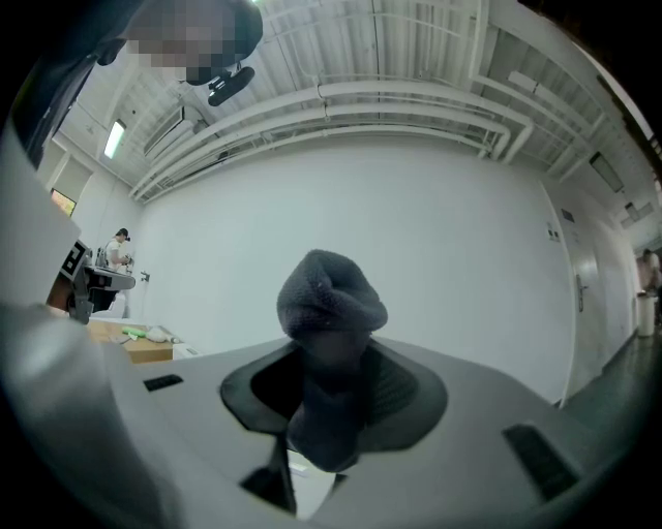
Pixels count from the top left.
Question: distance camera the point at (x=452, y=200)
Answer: 859 millimeters.

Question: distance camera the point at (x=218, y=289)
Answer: 975 millimeters.

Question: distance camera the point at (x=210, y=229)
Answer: 1176 millimeters.

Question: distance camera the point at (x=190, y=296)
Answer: 1019 millimeters.

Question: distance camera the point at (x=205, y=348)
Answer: 862 millimeters.

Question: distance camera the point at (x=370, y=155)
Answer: 1083 millimeters.

